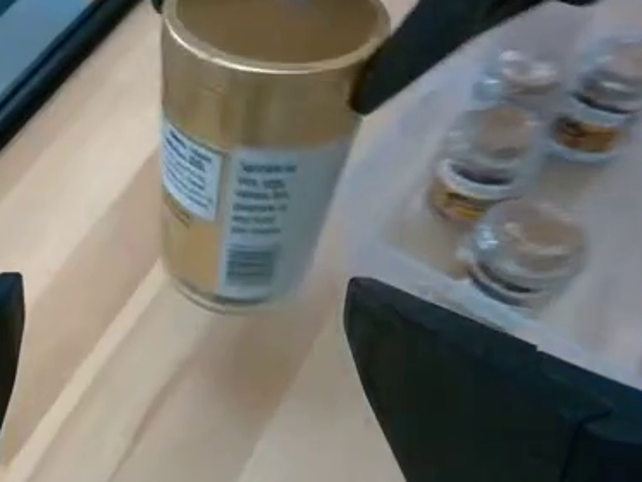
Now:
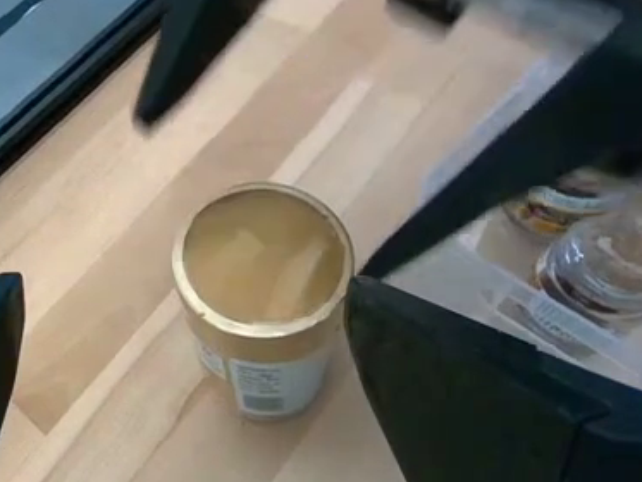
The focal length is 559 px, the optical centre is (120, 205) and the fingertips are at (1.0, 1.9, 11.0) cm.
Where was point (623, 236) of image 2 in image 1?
[526, 220]
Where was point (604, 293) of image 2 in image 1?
[517, 274]
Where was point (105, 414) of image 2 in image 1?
[65, 439]
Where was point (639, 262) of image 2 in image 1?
[542, 243]
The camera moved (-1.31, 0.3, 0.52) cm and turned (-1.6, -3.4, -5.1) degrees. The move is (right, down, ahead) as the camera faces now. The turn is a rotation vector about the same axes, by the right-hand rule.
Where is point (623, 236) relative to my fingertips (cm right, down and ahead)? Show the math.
Same point in image 1: (526, 220)
Lens distortion: small
Without the rotation = (526, 220) rotated by (1.6, 3.4, 5.1) degrees = (576, 244)
Shift in x = 576 - 623 = -47 px
Pixels from centre = 576 - 120 = 456 px
Depth = (focal length × move right - pixels from centre × move ahead) / shift = (559 × (-1.31) - 456 × 0.52) / (-47) = (-732.29 - 237.12) / (-47) = -969.41 / (-47) = 20.6 cm
Right of the camera ≈ 18.8 cm
Down from the camera ≈ 1.2 cm
From the fingertips = (right, down, depth) - fingertips = (18.8, 1.2, 20.6) - (1.0, 1.9, 11.0) = (17.8, -0.7, 9.6) cm
Is that point where the fingertips would close? no
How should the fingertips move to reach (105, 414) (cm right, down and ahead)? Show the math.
Same point in image 1: (65, 439)
Lens distortion: small
Without the rotation = (65, 439) rotated by (1.6, 3.4, 5.1) degrees = (79, 416)
Shift in x = 79 - 105 = -26 px
Pixels from centre = 79 - 120 = -41 px
Depth = (focal length × move right - pixels from centre × move ahead) / shift = (559 × (-1.31) - (-41) × 0.52) / (-26) = (-732.29 - (-21.32)) / (-26) = -710.97 / (-26) = 27.3 cm
Right of the camera = (x - centre x) × depth / focal length = (105 - 120) × 27.3 / 559 = -0.7 cm
Down from the camera = (y - centre y) × depth / focal length = (414 - 205) × 27.3 / 559 = 10.2 cm
From the fingertips = (right, down, depth) - fingertips = (-0.7, 10.2, 27.3) - (1.0, 1.9, 11.0) = (-1.7, 8.3, 16.3) cm
Is that point where the fingertips would close? no
